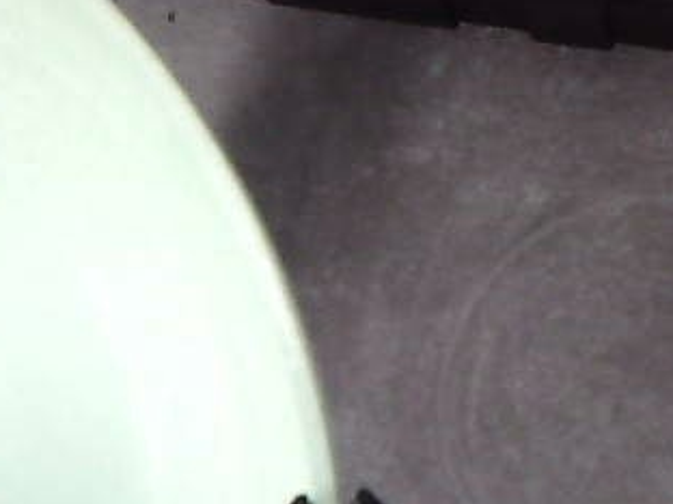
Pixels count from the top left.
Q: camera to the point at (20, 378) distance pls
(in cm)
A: Somewhere near 17.0 cm.
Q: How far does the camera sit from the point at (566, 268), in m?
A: The point at (566, 268) sits about 0.282 m away.
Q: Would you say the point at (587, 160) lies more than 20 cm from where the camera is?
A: Yes.
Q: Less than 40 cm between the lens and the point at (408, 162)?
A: Yes.
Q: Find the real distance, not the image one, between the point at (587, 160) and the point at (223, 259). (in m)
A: approx 0.164 m
